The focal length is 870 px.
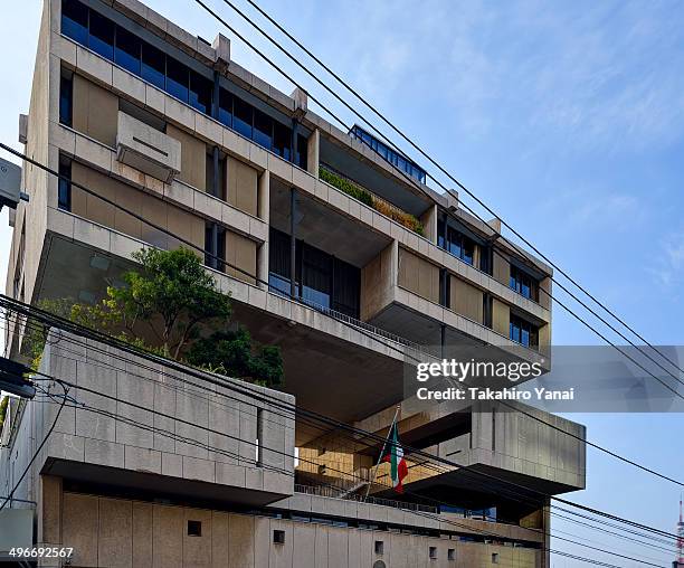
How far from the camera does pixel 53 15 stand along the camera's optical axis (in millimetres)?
27266

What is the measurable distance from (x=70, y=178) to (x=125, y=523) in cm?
1066

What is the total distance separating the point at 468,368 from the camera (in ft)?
137

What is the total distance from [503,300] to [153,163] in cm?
2124

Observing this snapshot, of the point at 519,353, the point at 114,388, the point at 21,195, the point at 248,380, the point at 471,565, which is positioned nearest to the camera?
the point at 21,195

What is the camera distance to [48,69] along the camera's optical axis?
89.2ft

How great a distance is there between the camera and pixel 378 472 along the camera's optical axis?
4059 cm

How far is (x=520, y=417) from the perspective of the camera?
4050cm

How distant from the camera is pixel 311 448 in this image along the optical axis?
4700 centimetres

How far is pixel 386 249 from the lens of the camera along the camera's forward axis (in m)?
37.9

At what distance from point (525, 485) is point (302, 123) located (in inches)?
822

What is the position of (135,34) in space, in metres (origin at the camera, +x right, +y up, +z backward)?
(-7.07, 8.57, -29.70)

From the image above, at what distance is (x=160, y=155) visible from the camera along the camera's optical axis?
28625mm

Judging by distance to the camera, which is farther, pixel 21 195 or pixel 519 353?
pixel 519 353

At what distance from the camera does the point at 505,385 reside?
44469 millimetres

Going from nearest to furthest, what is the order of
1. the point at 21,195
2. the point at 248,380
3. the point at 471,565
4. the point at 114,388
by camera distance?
the point at 21,195, the point at 114,388, the point at 248,380, the point at 471,565

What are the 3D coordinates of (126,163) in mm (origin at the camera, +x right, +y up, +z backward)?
(-7017, 3918, -28234)

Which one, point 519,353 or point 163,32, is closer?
point 163,32

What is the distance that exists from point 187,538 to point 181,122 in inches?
549

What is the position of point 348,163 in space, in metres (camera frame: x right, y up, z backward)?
(0.27, 5.23, -37.69)

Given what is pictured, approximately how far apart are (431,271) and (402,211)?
10.7ft

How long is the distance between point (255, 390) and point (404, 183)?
53.5 ft
